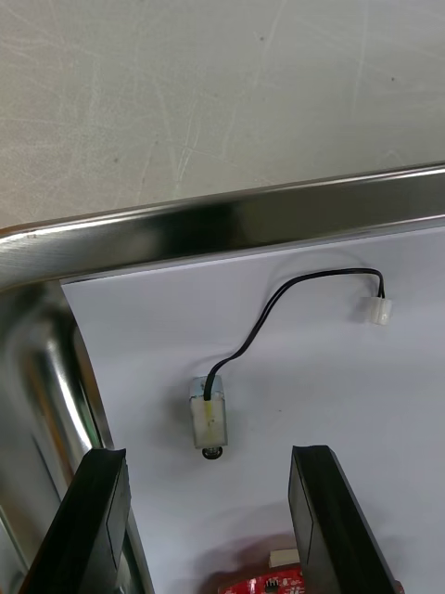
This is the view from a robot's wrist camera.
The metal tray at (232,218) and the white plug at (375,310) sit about 0.065 m from each other.
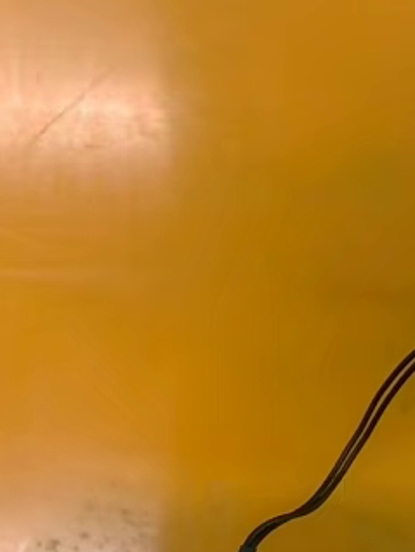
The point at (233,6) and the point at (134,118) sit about 0.024 m from each other.
